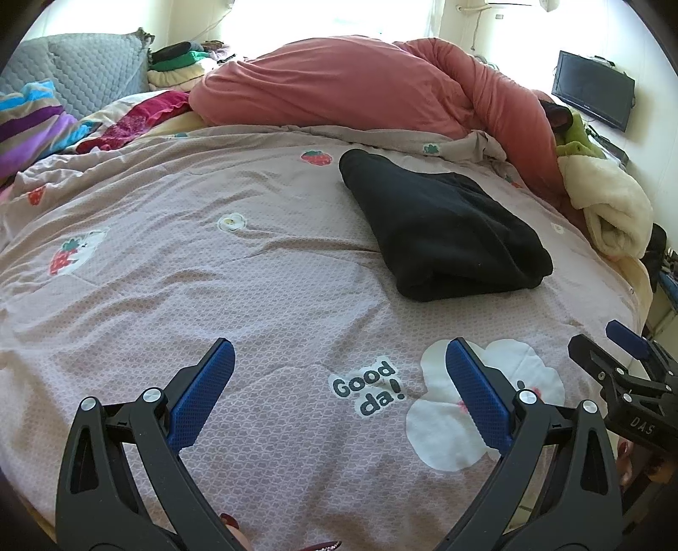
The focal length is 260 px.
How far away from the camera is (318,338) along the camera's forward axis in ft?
0.549

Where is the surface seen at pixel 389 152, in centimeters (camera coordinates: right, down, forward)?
(10.8, -25.1, 50.8)

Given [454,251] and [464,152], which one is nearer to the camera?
[454,251]

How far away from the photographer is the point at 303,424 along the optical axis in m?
0.121

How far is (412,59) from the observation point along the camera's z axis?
0.447 m

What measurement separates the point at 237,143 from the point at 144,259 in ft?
1.074

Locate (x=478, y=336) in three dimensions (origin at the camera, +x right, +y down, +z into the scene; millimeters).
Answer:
(112, 53, 183)

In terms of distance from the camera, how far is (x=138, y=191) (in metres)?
0.286

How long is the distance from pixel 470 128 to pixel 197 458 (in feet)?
2.656

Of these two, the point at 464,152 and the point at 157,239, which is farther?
the point at 464,152

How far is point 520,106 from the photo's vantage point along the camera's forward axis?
16.71 inches

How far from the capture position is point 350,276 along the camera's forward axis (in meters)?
0.223

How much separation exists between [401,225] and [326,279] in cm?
7.8

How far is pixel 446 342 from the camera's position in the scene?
0.176 metres

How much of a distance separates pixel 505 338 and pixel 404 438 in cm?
12.7

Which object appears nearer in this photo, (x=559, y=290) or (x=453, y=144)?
(x=559, y=290)

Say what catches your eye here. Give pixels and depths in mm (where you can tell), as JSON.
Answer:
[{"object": "cream fleece blanket", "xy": [610, 212]}, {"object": "big pink duvet", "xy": [360, 93], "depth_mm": 469}, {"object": "black garment", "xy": [445, 231], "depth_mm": 203}, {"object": "mauve patterned bedspread", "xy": [212, 271], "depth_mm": 201}]

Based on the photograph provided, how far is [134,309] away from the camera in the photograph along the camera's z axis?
5.67 inches
